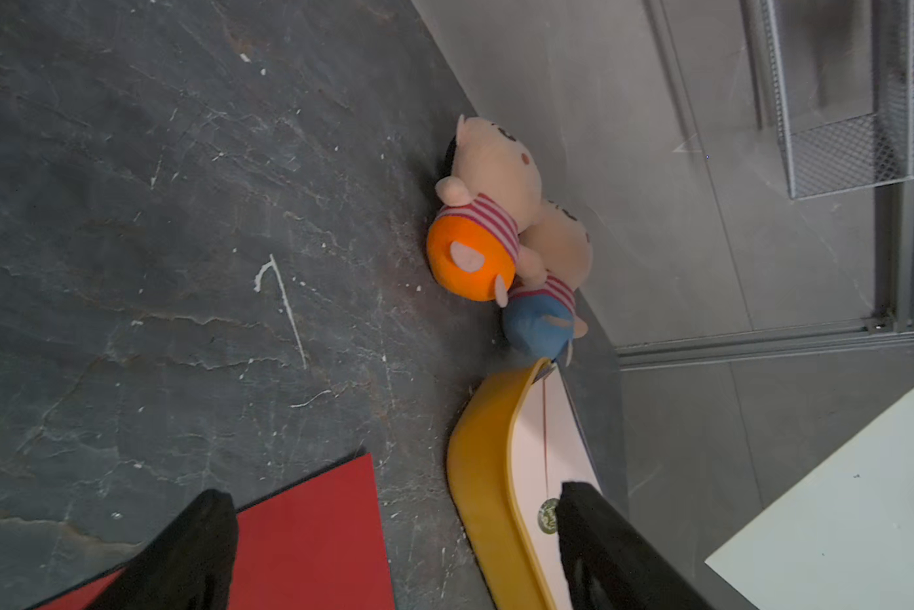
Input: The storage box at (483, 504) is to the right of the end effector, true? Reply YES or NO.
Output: YES
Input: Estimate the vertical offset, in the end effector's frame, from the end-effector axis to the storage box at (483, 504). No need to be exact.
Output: 8 in down
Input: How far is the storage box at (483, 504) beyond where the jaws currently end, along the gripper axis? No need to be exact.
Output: Approx. 6 in
